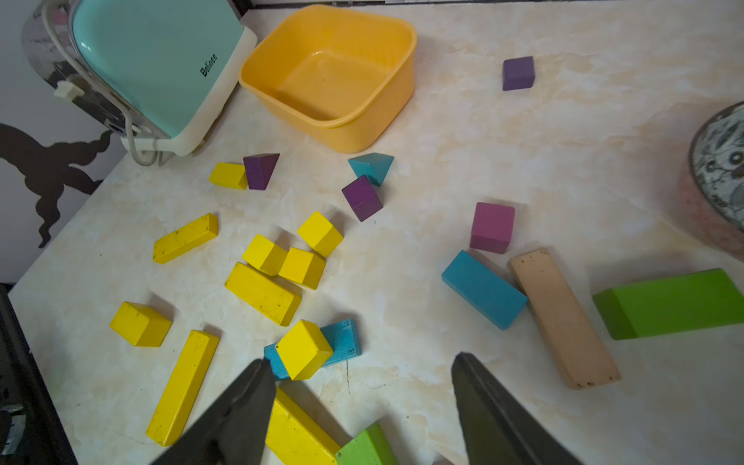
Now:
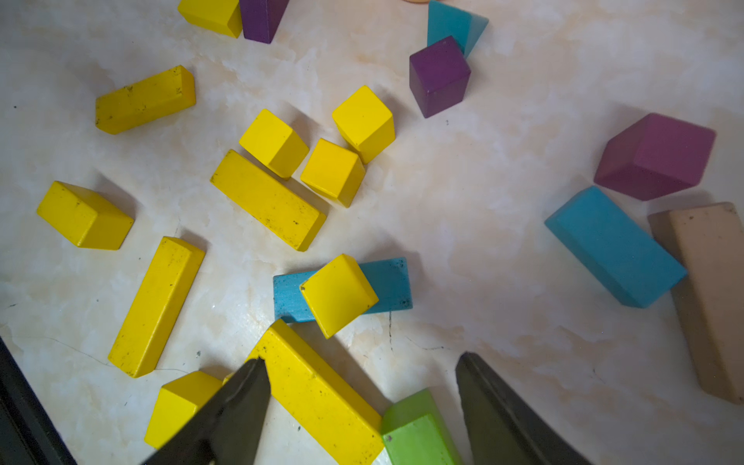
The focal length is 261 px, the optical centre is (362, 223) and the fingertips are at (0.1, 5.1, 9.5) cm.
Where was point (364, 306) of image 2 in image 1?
[323, 356]
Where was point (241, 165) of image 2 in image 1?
[244, 272]
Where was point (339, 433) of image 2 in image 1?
[309, 462]
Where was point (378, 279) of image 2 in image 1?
[333, 337]
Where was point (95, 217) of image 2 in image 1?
[148, 322]
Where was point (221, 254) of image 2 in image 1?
[231, 338]
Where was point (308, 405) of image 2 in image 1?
[286, 442]
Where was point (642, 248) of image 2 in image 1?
[497, 286]
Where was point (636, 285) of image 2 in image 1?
[498, 313]
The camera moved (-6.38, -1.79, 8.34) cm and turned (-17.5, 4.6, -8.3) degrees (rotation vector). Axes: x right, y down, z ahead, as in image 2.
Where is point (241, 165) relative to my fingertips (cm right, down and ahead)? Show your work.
Match in image 1: (244, 272)
Lens distortion: small
With the camera's turn undone = (244, 272) rotated by (17.5, -4.6, 8.3) degrees = (217, 172)
Shift in x = 217 - 241 = -24 px
Pixels from centre = 217 - 362 = -145 px
Depth = (focal length * move right - pixels from centre * move ahead) / shift = (261 * (-6.38) - (-145) * 8.34) / (-24) = (-1665.18 - (-1209.3)) / (-24) = -455.88 / (-24) = 19.0 cm
Right of the camera ≈ -8.8 cm
Down from the camera ≈ -4.0 cm
Offset = (right, down, depth) - fingertips = (-8.8, -4.0, 19.0) - (0.1, 5.1, 9.5) = (-8.9, -9.1, 9.5) cm
Is that point where the fingertips would close? no
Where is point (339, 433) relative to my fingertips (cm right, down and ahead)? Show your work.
Match in image 1: (309, 462)
Lens distortion: small
With the camera's turn undone = (309, 462) rotated by (17.5, -4.6, 8.3) degrees = (275, 339)
Shift in y = 339 - 433 = -94 px
Pixels from centre = 339 - 223 = 116 px
Depth = (focal length * move down - pixels from centre * move ahead) / shift = (261 * (-1.79) - 116 * 8.34) / (-94) = (-467.19 - 967.44) / (-94) = -1434.63 / (-94) = 15.3 cm
Right of the camera ≈ -1.3 cm
Down from the camera ≈ 11.5 cm
Offset = (right, down, depth) - fingertips = (-1.3, 11.5, 15.3) - (0.1, 5.1, 9.5) = (-1.4, 6.4, 5.8) cm
Is that point where the fingertips would close? no
